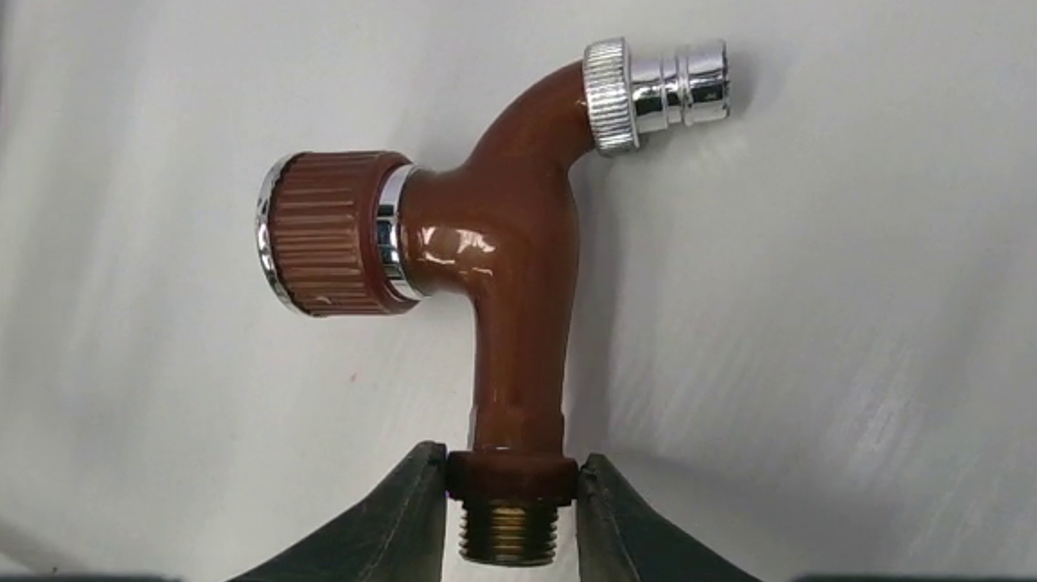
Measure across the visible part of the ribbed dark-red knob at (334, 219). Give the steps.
True size ≈ 3.5 cm
Opposite edges: (332, 154), (337, 315)
Apparent size = √((337 − 332)² + (315 − 154)²) = 161 px
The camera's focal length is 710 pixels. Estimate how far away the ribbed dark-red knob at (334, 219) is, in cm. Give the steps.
Distance from the camera = focal length × true size / apparent size = 710 × 3.5 / 161 = 15.4 cm
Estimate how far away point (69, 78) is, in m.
0.307
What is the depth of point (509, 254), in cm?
13.7
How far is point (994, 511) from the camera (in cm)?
11.9
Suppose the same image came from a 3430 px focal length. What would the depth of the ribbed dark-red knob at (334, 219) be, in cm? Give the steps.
Distance from the camera = focal length × true size / apparent size = 3430 × 3.5 / 161 = 74.6 cm
